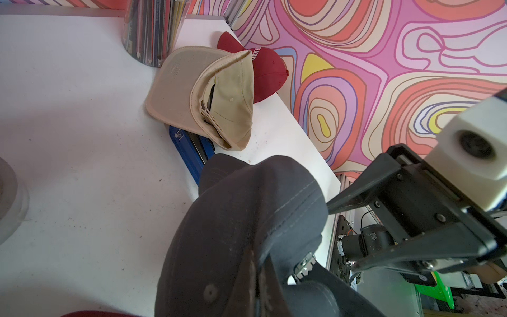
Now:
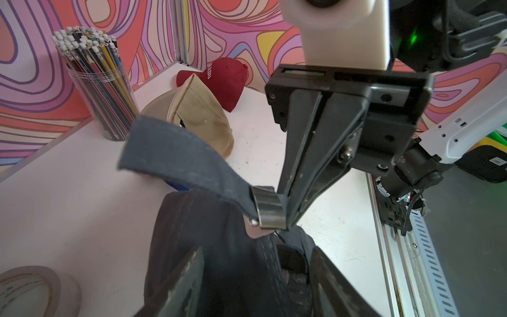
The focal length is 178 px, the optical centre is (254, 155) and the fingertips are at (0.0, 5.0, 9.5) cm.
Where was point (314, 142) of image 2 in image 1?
[417, 239]
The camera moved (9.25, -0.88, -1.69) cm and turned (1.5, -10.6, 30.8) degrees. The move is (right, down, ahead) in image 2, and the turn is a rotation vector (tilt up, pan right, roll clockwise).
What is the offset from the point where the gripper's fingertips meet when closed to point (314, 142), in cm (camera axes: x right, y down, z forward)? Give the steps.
Same point in image 1: (417, 239)
Lens distortion: small
Without the rotation = (417, 239) rotated by (-1.5, 10.6, -30.8) degrees = (521, 136)
Shift in x = 521 - 314 = 207 px
Pixels from centre = 521 - 254 = 267 px
Depth = (focal length × move right - pixels from centre × move ahead) / shift = (178 × 9.25 - 267 × (-1.69)) / 207 = (1646.5 - (-451.23)) / 207 = 2097.73 / 207 = 10.1 cm
Right of the camera = (x - centre x) × depth / focal length = (314 - 254) × 10.1 / 178 = 3.4 cm
Down from the camera = (y - centre y) × depth / focal length = (142 - 155) × 10.1 / 178 = -0.7 cm
From the fingertips = (right, down, depth) - fingertips = (3.4, -0.7, 10.1) - (0.0, 5.0, 9.5) = (3.4, -5.7, 0.6) cm
Is that point where the fingertips would close? no
